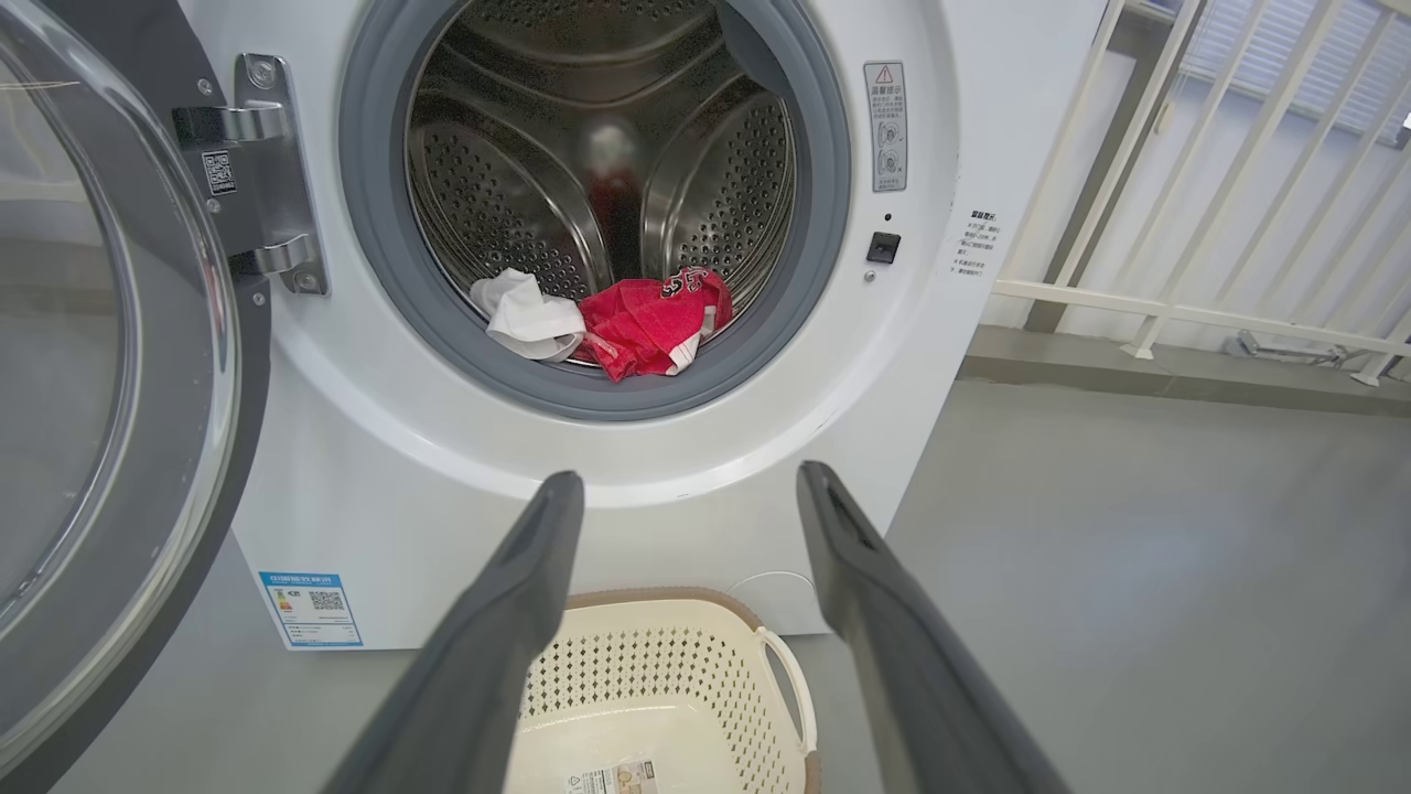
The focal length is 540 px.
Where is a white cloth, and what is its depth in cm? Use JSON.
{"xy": [536, 321], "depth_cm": 43.6}
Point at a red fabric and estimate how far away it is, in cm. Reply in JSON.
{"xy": [644, 315], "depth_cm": 45.2}
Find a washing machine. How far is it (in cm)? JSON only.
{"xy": [311, 158], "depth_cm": 30.1}
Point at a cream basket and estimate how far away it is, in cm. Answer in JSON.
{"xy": [648, 687], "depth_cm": 50.4}
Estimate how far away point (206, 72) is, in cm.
23.7
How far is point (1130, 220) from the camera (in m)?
1.27
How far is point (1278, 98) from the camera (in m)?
1.04
